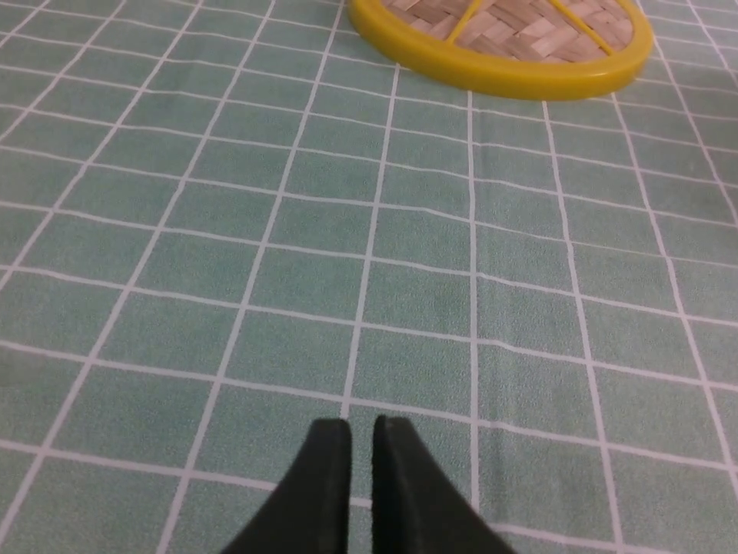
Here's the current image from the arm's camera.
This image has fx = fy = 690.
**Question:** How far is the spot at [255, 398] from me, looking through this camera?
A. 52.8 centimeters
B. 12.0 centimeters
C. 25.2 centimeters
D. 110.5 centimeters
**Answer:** C

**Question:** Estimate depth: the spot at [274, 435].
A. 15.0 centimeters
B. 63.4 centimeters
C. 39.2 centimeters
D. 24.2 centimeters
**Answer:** D

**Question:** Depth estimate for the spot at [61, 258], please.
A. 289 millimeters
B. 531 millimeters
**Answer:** A

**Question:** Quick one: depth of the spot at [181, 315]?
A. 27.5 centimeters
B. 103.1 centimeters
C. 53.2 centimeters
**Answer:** A

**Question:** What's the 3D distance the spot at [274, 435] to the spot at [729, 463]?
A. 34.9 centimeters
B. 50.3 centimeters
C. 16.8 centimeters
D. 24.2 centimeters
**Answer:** C

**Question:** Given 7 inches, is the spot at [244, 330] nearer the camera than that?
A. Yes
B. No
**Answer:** B

